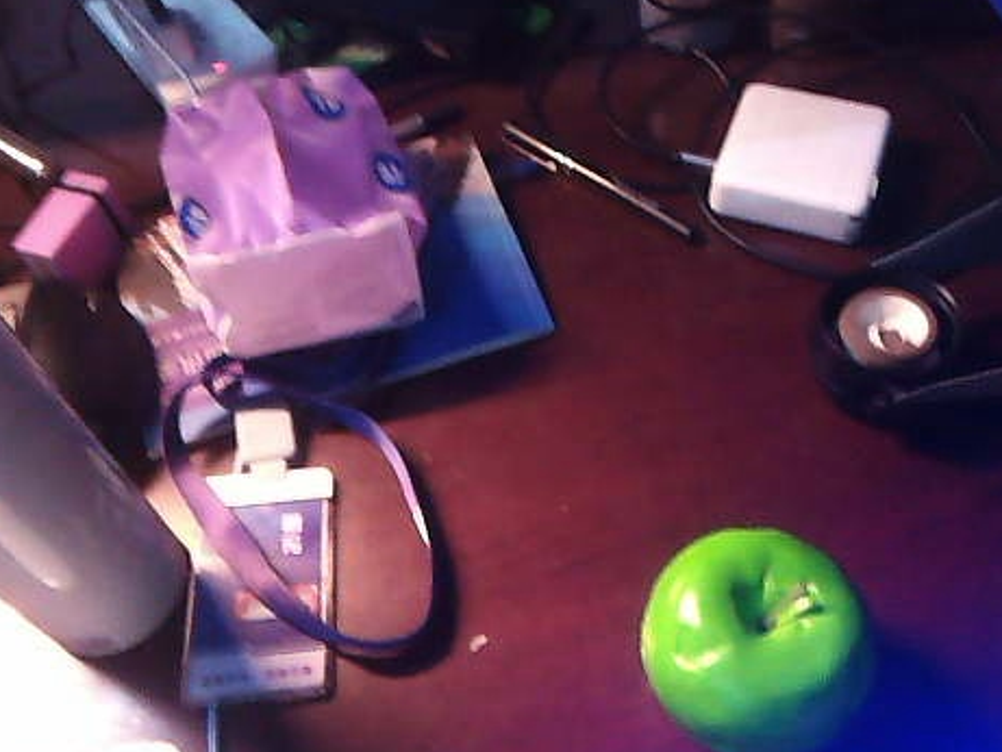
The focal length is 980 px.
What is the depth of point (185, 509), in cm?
45.4
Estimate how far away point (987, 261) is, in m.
0.442
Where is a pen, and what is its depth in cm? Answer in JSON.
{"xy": [542, 153], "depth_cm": 56.8}
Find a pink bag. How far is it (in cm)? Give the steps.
Position in the image: (287, 174)
Edges: (184, 235), (409, 178)
Size in pixels = √((409 − 184)² + (235 − 178)²) = 232 px
Physical size ≈ 11.3 cm
Distance = focal length × physical size ÷ size in pixels = 980 × 11.3 ÷ 232 = 47.7 cm
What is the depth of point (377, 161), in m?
0.490
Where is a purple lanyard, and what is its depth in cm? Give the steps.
Position in the image: (224, 374)
Edges: (238, 574), (383, 430)
Size in pixels = √((383 − 238)² + (574 − 430)²) = 204 px
Physical size ≈ 9.1 cm
Distance = focal length × physical size ÷ size in pixels = 980 × 9.1 ÷ 204 = 43.7 cm
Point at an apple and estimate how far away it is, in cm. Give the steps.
Position in the image: (755, 631)
Edges: (687, 726), (829, 556)
Size in pixels = √((829 − 687)² + (726 − 556)²) = 222 px
Physical size ≈ 7.8 cm
Distance = focal length × physical size ÷ size in pixels = 980 × 7.8 ÷ 222 = 34.4 cm
